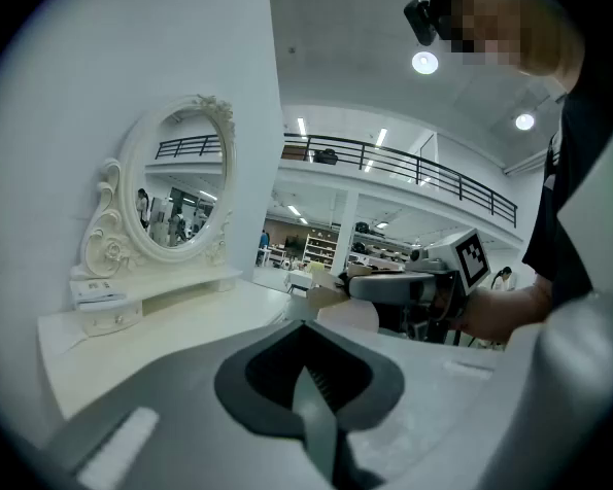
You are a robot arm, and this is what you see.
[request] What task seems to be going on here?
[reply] Someone seems to be using hand-held grippers at a white dressing table, though the exact task isn't clear.
[request] Estimate the camera's range to the spot at (379,198). Report lengths in centimeters. Return JSON.
[reply] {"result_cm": 311}
[request] What's the z-distance of the spot at (355,160) from the camera? Report lengths in centimeters. Return JSON.
[reply] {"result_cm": 338}
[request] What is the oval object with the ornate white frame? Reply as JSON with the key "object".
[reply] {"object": "mirror"}
[request] Which has the larger distance to the camera, the spot at (353,234) or the spot seen at (351,314)? Return JSON.
[reply] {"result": "spot at (353,234)"}
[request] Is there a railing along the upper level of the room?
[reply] Yes, a dark one.
